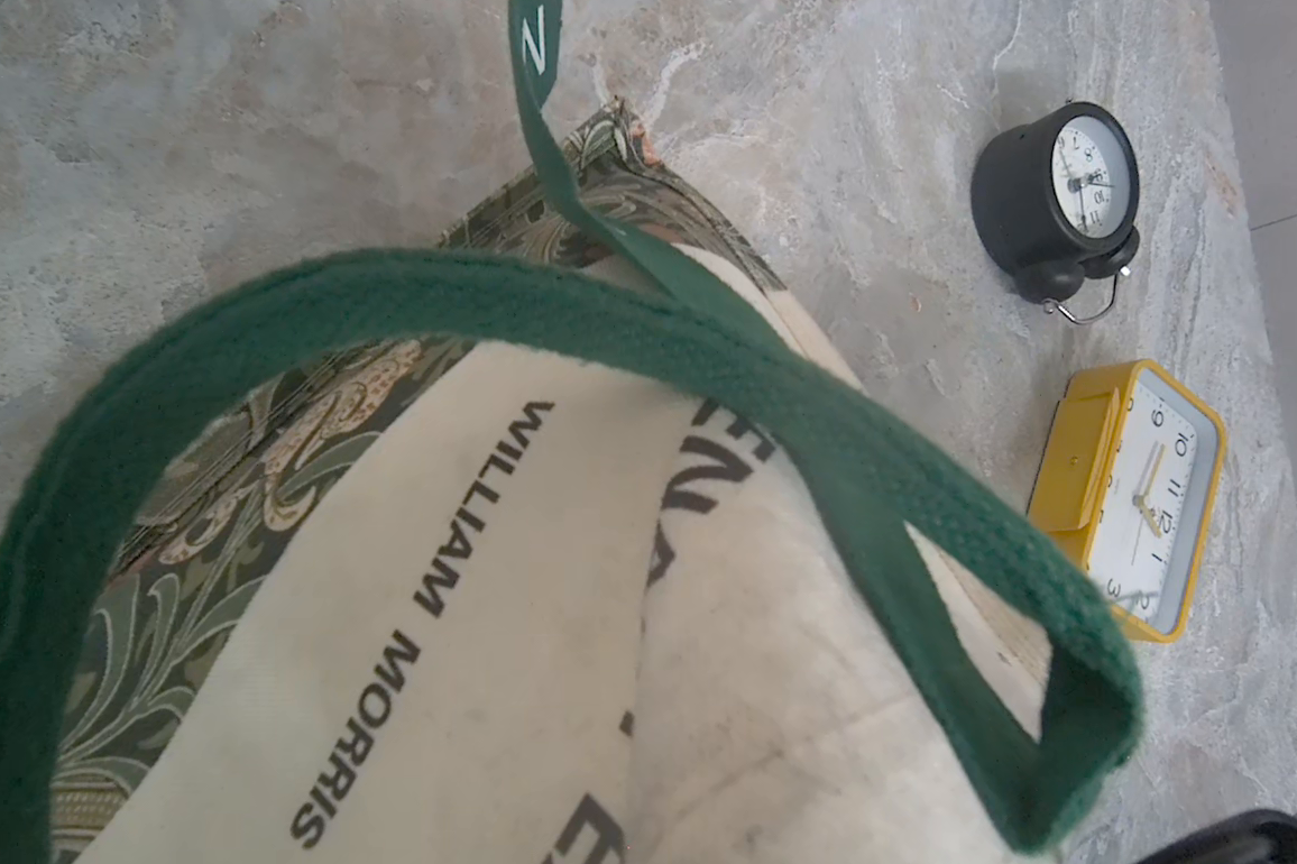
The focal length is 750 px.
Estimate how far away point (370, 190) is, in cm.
31.5
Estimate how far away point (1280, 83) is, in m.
0.560
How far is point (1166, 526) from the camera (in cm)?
47.5
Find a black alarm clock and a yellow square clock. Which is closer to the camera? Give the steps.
Black alarm clock: at (1057, 190), depth ~ 42.2 cm
Yellow square clock: at (1132, 461), depth ~ 46.5 cm
Depths: 42.2 < 46.5
Closer: black alarm clock
